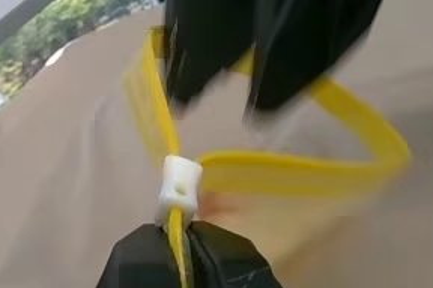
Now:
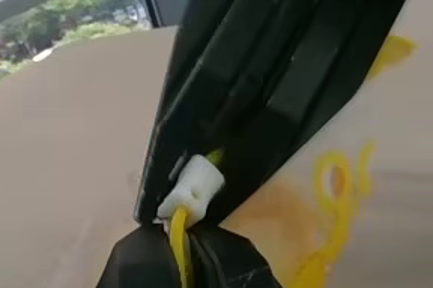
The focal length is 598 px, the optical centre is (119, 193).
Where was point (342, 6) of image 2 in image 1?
moved
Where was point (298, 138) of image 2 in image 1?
moved
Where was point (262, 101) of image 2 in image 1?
moved
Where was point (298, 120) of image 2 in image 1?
moved
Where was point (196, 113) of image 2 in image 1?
moved
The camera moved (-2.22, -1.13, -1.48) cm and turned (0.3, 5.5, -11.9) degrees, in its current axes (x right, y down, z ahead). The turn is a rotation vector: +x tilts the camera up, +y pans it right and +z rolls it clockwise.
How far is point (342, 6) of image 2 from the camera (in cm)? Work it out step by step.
Same point in image 1: it moved, so can't triangulate
Estimated depth ~ 11.2 cm
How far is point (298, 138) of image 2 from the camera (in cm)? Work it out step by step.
Same point in image 1: it moved, so can't triangulate
Estimated depth ~ 10.8 cm
